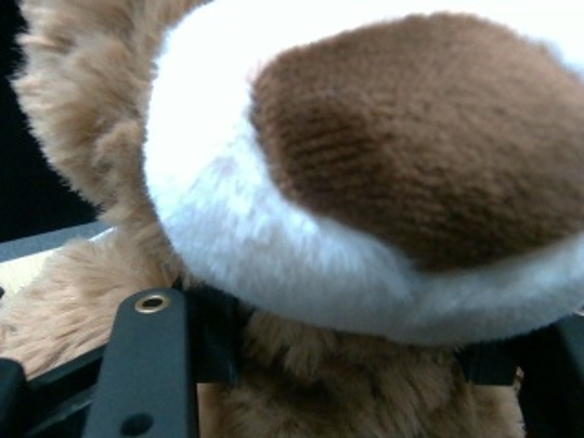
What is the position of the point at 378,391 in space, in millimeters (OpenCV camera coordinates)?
(17, 33, 76)

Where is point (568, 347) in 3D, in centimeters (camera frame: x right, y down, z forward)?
(4.3, 2.0, 6.0)

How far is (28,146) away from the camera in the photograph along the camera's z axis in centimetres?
128.7

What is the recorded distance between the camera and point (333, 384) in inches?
3.01

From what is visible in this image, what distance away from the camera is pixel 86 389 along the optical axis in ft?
0.224

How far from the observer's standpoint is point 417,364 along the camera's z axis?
0.248 ft

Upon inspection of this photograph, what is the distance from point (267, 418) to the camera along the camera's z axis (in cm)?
7.6

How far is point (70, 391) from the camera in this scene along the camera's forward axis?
6.7 centimetres

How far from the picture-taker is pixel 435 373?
0.076 m

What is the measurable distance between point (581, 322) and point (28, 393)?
9.0 centimetres

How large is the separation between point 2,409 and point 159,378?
0.020m

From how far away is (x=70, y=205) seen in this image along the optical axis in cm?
147.9

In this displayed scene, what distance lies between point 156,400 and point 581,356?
0.061m

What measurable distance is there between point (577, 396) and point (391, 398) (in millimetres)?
31

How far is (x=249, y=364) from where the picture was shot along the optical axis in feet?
0.259

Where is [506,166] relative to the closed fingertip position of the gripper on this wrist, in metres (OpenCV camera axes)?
(0.012, -0.012, -0.069)

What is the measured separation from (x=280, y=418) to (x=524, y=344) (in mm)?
48

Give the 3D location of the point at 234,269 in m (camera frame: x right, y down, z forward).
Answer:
(-0.008, 0.007, 0.055)
